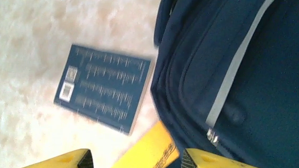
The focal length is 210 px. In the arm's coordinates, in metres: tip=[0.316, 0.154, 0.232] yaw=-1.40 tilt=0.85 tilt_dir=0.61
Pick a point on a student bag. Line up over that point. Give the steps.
Student bag: at (242, 57)
Where the gripper would land: (207, 148)
Error right in the image: about 0.055 m
Error up in the image: about 0.086 m
Image right, in the arm's axes = (cos(yaw), sin(yaw)) = (cos(-1.40), sin(-1.40)) = (0.170, -0.985)
Image up, in the arm's axes = (-sin(yaw), cos(yaw)) = (0.985, 0.170)
Move = error right * image right + error up * image up = 0.055 * (0.170, -0.985) + 0.086 * (0.985, 0.170) = (0.094, -0.040) m
Target = tip + move = (0.316, 0.154) + (0.094, -0.040) = (0.410, 0.114) m
Distance to move = sqrt(0.094^2 + (-0.040)^2) = 0.102 m
Lined up before the move (within 0.02 m)? 0.102 >= 0.02, so no
